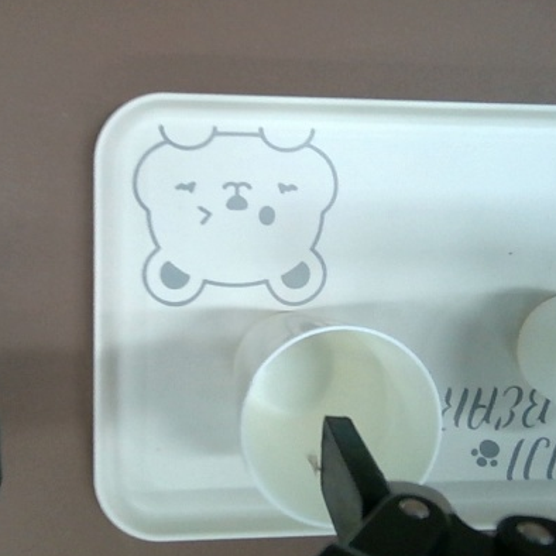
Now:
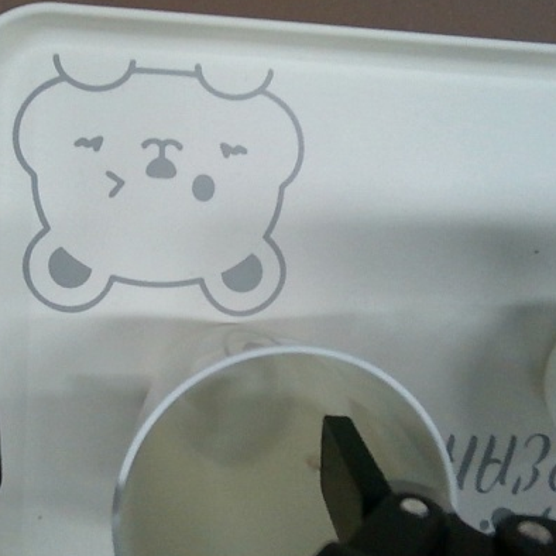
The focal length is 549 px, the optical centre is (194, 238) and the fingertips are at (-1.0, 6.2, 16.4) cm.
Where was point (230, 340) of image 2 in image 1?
[291, 324]
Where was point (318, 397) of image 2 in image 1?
[352, 361]
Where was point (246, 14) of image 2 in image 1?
[294, 89]
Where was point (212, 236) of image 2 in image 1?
[273, 249]
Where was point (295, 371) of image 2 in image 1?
[337, 342]
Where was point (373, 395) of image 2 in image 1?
[392, 359]
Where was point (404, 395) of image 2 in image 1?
[413, 359]
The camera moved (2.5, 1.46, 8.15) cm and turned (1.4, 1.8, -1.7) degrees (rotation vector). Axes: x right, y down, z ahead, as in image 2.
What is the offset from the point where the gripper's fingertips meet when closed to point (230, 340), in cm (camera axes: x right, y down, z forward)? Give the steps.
Same point in image 1: (291, 324)
Lens distortion: small
With the camera's turn undone = (291, 324) rotated by (-1.4, -1.8, 1.7) degrees = (271, 340)
Disparity in x = 271 - 230 = 41 px
Pixels from centre = 271 - 194 = 77 px
Depth = (focal length * move right - pixels from centre * move ahead) / disparity = (549 * 2.5 - 77 * 8.15) / 41 = (1372.5 - 627.55) / 41 = 744.95 / 41 = 18.2 cm
Right of the camera = (x - centre x) * depth / focal length = (230 - 194) * 18.2 / 549 = 1.2 cm
Down from the camera = (y - centre y) * depth / focal length = (340 - 238) * 18.2 / 549 = 3.4 cm
Offset = (right, down, depth) - fingertips = (1.2, 3.4, 18.2) - (-1.0, 6.2, 16.4) = (2.2, -2.8, 1.8) cm
Between the fingers? no
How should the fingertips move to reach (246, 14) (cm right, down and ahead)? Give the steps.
Same point in image 1: (294, 89)
Lens distortion: small
With the camera's turn undone = (294, 89) rotated by (-1.4, -1.8, 1.7) degrees = (280, 107)
Disparity in y = 107 - 14 = 93 px
Pixels from centre = 107 - 238 = -131 px
Depth = (focal length * move down - pixels from centre * move ahead) / disparity = (549 * 1.46 - (-131) * 8.15) / 93 = (801.54 - (-1067.65)) / 93 = 1869.19 / 93 = 20.1 cm
Right of the camera = (x - centre x) * depth / focal length = (246 - 194) * 20.1 / 549 = 1.9 cm
Down from the camera = (y - centre y) * depth / focal length = (14 - 238) * 20.1 / 549 = -8.2 cm
Offset = (right, down, depth) - fingertips = (1.9, -8.2, 20.1) - (-1.0, 6.2, 16.4) = (2.9, -14.4, 3.7) cm
Between the fingers? no
